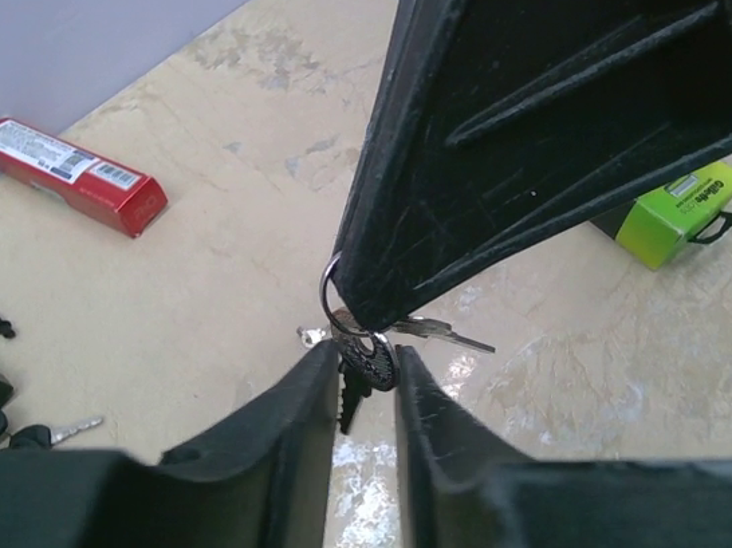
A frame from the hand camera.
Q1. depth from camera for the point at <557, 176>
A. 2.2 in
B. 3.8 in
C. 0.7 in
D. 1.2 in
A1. B. 3.8 in

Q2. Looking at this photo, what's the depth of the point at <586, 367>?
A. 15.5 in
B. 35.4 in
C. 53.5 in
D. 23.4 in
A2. A. 15.5 in

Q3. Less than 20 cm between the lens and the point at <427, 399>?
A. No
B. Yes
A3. B. Yes

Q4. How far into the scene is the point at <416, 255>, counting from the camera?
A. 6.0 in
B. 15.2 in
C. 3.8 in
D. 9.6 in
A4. C. 3.8 in

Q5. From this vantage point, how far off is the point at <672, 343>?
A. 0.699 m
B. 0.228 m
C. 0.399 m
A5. C. 0.399 m

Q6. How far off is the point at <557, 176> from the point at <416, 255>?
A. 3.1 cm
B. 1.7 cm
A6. A. 3.1 cm

